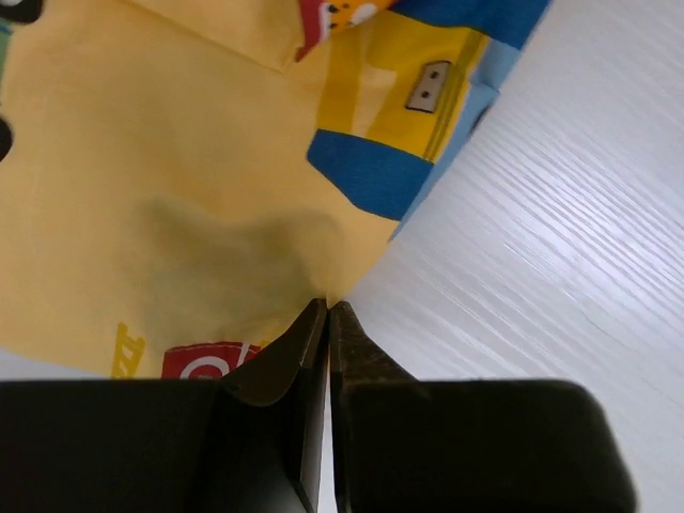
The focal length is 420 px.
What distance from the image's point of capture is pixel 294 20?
4.75 inches

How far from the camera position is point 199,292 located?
146 millimetres

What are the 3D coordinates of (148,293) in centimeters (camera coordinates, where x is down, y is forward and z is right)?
(1.1, 14.9, -7.0)

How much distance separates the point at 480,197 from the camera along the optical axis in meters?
0.136

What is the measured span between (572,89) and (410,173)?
0.055 m

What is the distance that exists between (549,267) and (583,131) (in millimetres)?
44

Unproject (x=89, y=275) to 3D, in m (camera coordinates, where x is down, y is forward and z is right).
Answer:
(0.005, 0.151, -0.093)

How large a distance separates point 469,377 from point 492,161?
7.6 cm

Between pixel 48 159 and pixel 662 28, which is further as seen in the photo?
pixel 48 159

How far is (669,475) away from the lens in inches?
6.05

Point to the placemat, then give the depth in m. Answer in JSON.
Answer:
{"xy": [161, 192], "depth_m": 0.137}

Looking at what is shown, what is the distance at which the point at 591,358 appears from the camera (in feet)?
0.478

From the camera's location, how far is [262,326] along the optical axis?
0.478ft

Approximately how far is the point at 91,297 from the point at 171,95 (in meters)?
0.080

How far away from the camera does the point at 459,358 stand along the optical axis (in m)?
0.151

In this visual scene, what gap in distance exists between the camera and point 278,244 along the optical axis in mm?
137
